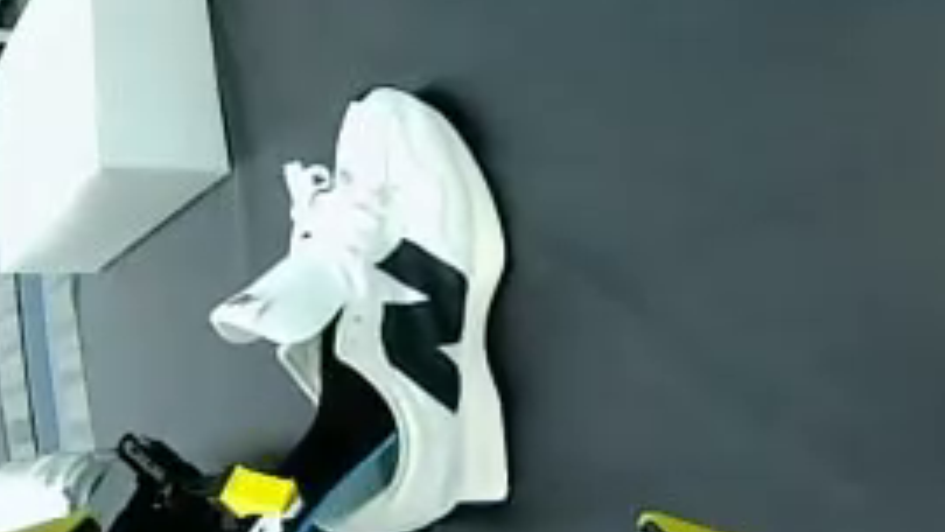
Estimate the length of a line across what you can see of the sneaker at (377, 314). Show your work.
True size: about 23.8 cm
Opposite edges: (310, 166), (462, 501)
Size in pixels = sqrt((462 - 310)^2 + (501 - 166)^2) = 368 px
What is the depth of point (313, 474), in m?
0.415
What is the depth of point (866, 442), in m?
0.294
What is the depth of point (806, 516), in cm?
31.4
